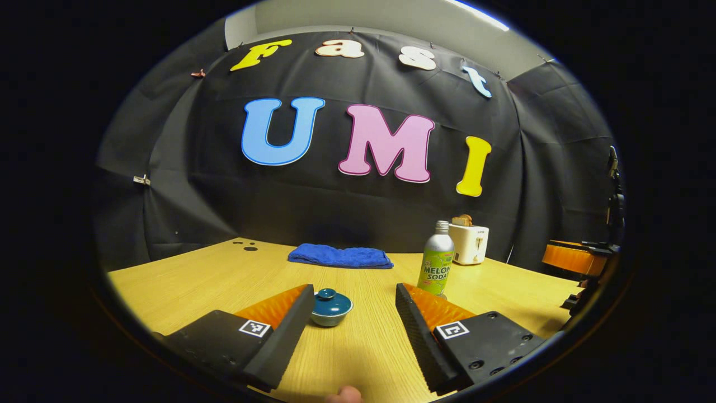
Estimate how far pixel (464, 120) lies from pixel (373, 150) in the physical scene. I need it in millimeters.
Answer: approx 480 mm
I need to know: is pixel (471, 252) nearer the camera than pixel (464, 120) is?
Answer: yep
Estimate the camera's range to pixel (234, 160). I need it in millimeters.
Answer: Close to 552 mm.
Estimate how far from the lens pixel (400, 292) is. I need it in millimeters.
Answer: Approximately 130 mm.
